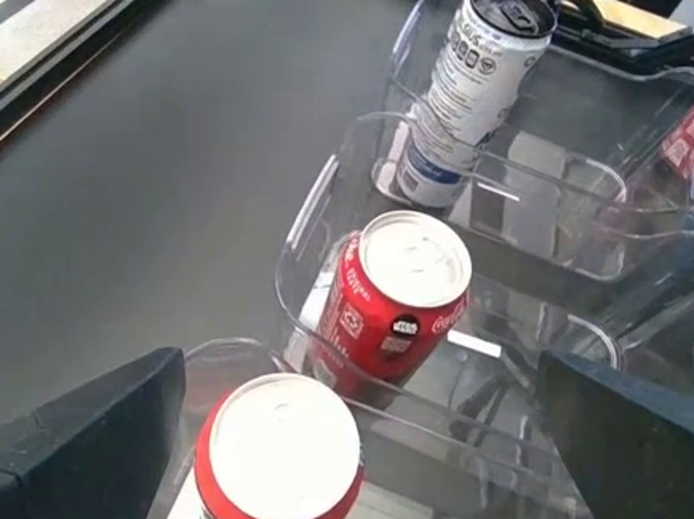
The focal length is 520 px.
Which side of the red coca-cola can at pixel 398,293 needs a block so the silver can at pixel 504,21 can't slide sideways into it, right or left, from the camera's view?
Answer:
right
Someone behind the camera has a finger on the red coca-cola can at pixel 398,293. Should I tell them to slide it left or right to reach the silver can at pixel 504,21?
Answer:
right
